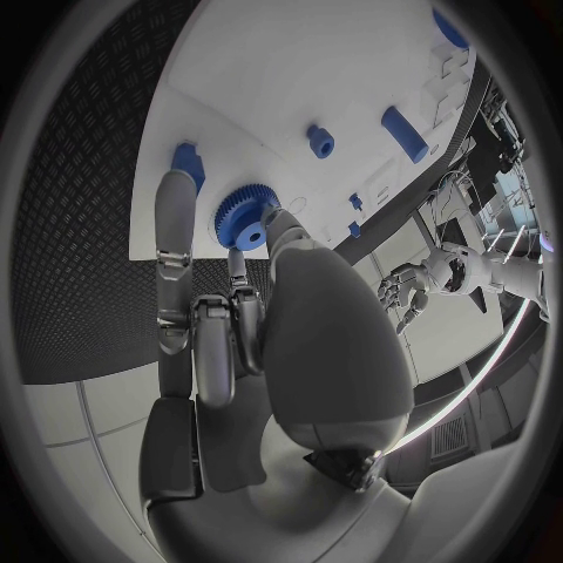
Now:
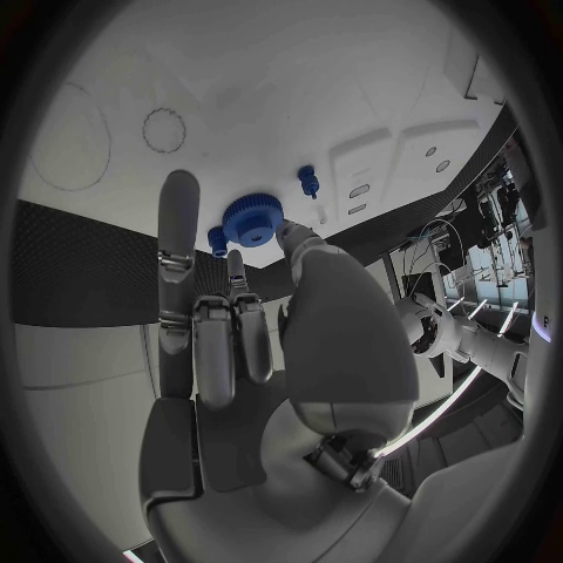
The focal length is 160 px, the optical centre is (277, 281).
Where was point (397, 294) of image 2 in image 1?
[432, 245]
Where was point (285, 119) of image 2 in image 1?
[344, 183]
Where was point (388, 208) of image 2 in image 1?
[404, 187]
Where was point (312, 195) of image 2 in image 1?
[358, 210]
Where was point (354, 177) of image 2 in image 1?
[378, 187]
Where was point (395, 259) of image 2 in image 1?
[425, 213]
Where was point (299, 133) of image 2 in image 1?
[350, 184]
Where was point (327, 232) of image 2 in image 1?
[365, 219]
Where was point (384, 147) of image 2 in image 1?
[392, 165]
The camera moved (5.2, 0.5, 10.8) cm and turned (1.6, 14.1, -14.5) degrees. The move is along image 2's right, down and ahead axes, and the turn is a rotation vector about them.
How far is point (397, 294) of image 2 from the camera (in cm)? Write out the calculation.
In image 1: (432, 245)
Lens distortion: too large to triangulate
Estimated depth ≈ 72.3 cm
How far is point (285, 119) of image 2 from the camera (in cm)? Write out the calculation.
In image 1: (344, 183)
Lens distortion: too large to triangulate
Estimated depth ≈ 7.4 cm
